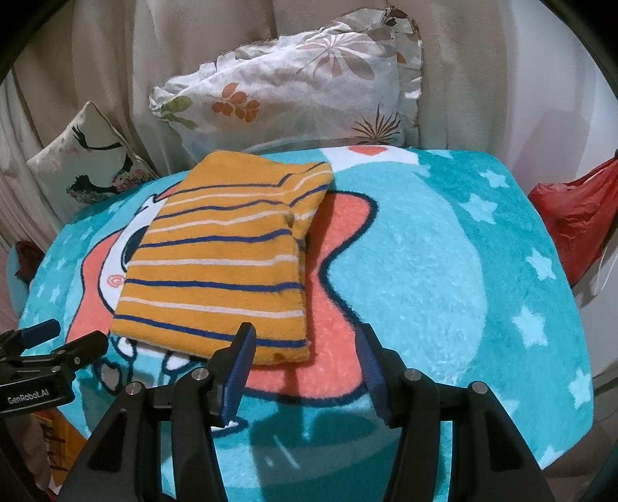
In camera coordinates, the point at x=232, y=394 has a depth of 7.3 cm.
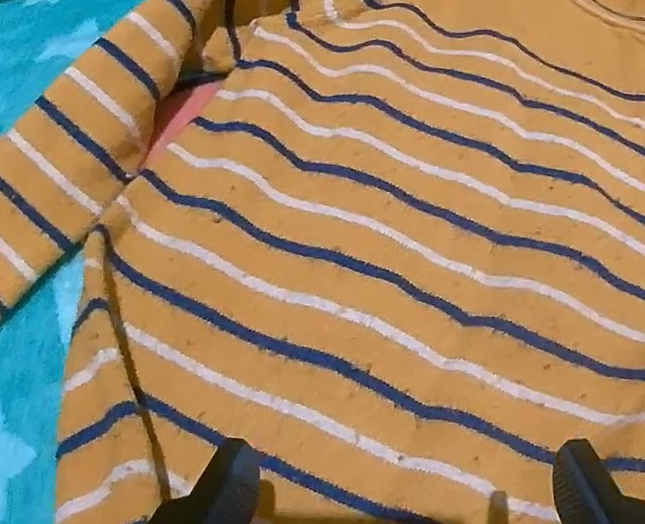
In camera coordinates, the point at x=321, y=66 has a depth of 25.8 cm.
